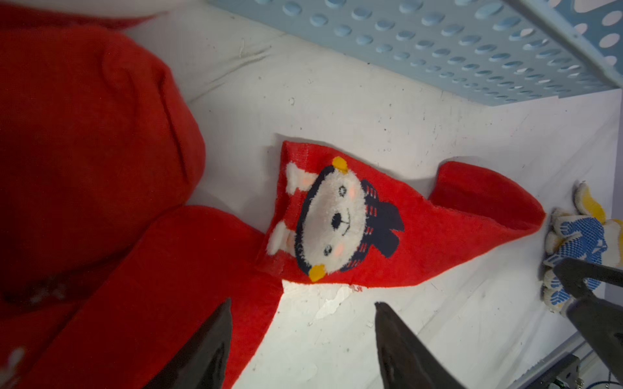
[request] How far must the jaws travel forward to reach the level of the Santa sock at pixel (358, 230) (millimetres)? No need to be exact. Leave out the unit.
[reply] 54
[request] Is the Santa sock at pixel (358, 230) left or right of the robot hand?
[reply] right
